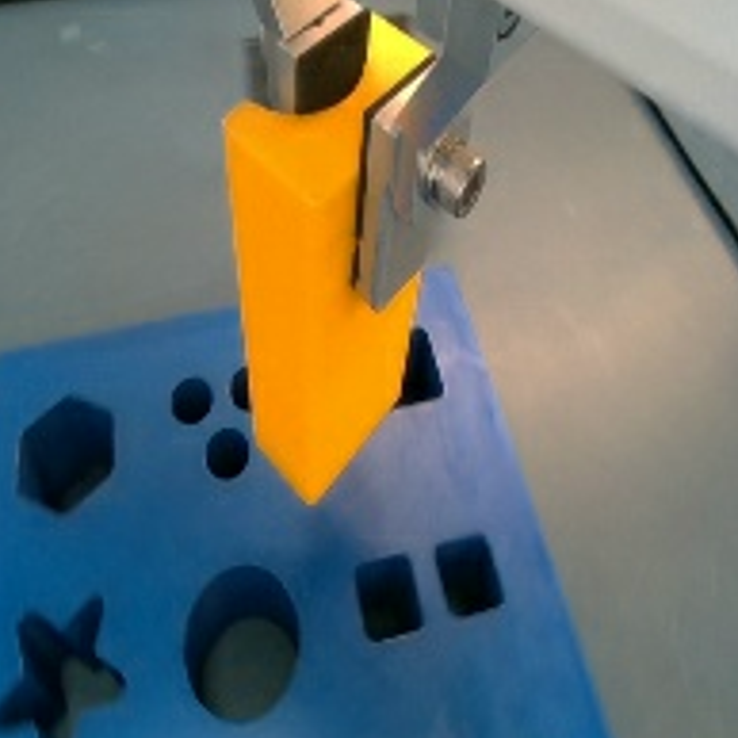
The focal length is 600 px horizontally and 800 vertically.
- pixel <655, 541> depth estimate: 0.31 meters.
- estimated 3D distance, pixel <59, 173> to pixel <736, 181>: 0.45 meters.
- pixel <101, 346> depth estimate: 0.27 meters.
- closest between pixel <384, 583> and pixel <59, 173>: Pixel <384, 583>.
- pixel <629, 372>/pixel <292, 284> farther from lens: Pixel <629, 372>.
- pixel <736, 181> z distance from camera: 0.41 meters.
